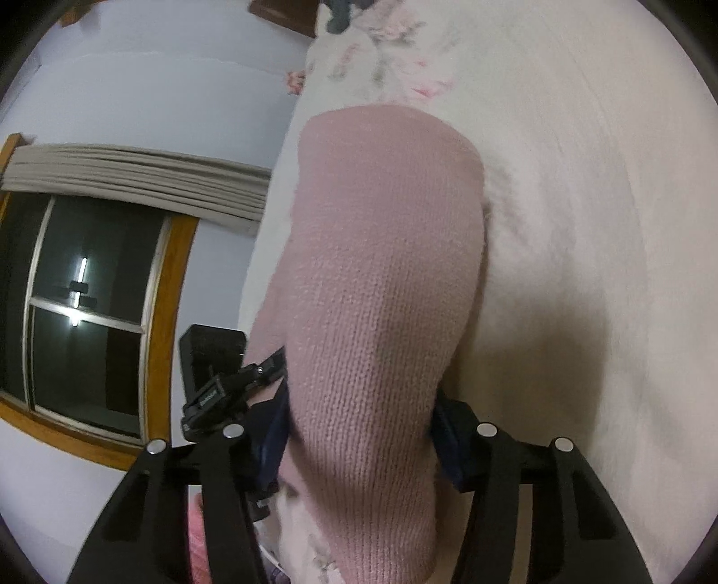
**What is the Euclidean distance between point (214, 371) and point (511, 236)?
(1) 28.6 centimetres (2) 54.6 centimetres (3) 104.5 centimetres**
(1) 28.6 centimetres

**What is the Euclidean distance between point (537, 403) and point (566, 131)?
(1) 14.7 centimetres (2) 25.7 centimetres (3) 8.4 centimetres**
(1) 14.7 centimetres

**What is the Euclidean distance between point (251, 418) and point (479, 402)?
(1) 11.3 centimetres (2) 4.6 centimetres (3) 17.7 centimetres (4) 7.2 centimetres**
(1) 11.3 centimetres

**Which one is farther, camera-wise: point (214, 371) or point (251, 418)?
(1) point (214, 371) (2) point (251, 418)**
(1) point (214, 371)

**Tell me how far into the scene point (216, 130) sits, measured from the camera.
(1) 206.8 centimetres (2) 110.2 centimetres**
(2) 110.2 centimetres

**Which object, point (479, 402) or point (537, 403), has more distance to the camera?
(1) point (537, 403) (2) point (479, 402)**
(2) point (479, 402)

